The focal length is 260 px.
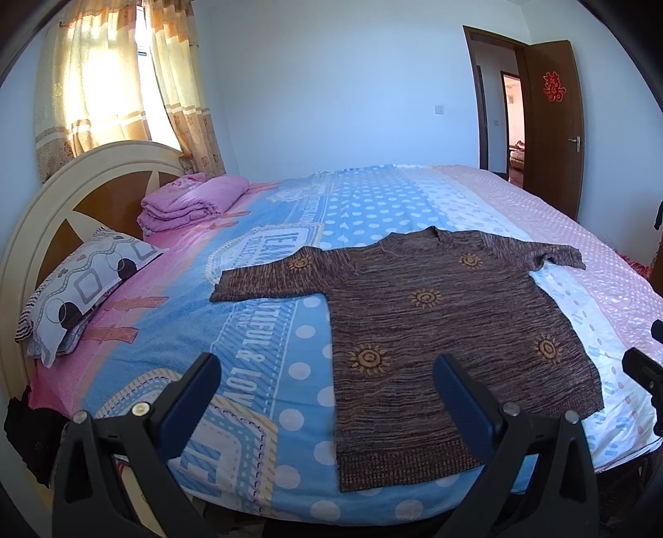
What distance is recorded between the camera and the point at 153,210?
0.996 m

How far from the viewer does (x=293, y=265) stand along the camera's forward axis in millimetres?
557

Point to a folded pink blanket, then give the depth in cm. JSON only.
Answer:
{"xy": [191, 199], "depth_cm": 100.6}

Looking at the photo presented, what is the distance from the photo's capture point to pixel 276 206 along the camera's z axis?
975 mm

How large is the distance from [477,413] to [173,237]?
1.122 meters

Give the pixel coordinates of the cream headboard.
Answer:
[63,199]

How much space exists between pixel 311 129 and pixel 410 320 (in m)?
2.306

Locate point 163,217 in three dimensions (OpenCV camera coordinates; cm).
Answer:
(-77.1, -31.4, 101.3)

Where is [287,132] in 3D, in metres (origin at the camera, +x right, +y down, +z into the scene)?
(-0.347, -1.447, 2.129)

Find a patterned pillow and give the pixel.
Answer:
[82, 281]

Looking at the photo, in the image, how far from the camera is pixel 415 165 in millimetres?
1387

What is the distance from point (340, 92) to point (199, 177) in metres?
1.538

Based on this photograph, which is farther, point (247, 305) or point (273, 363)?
point (247, 305)

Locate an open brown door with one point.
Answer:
(552,124)

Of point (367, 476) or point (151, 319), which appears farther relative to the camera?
point (151, 319)

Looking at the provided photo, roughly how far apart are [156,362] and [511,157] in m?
6.112

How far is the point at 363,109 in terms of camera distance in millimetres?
1938

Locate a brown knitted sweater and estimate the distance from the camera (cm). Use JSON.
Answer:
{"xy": [446, 331], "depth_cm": 33.3}

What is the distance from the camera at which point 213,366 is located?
0.322 feet

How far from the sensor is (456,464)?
189mm

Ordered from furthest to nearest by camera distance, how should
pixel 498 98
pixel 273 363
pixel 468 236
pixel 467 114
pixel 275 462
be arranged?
pixel 498 98, pixel 467 114, pixel 468 236, pixel 273 363, pixel 275 462

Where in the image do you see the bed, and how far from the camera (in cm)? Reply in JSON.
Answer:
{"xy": [289, 216], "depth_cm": 85.9}

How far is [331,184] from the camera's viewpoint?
46.43 inches
